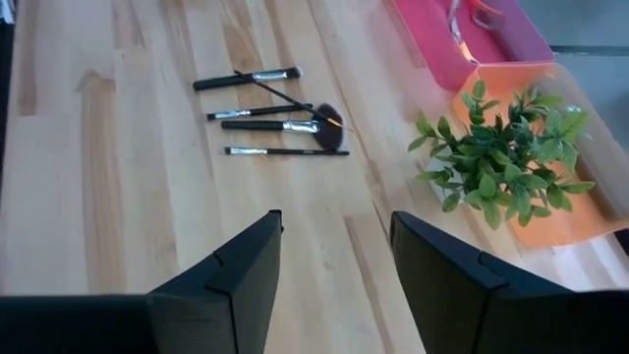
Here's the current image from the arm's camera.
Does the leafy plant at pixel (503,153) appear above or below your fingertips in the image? above
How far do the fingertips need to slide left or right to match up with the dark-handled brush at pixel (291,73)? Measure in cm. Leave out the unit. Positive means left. 4.0
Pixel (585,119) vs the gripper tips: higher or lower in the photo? higher
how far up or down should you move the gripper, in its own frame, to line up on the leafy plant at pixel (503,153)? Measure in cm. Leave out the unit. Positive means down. 3.1
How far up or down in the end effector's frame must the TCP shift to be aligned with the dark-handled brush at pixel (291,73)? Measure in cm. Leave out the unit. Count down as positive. -3.3
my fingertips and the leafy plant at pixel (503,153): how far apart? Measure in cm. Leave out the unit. 25.7
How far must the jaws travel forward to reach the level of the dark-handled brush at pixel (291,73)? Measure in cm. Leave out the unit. 35.5
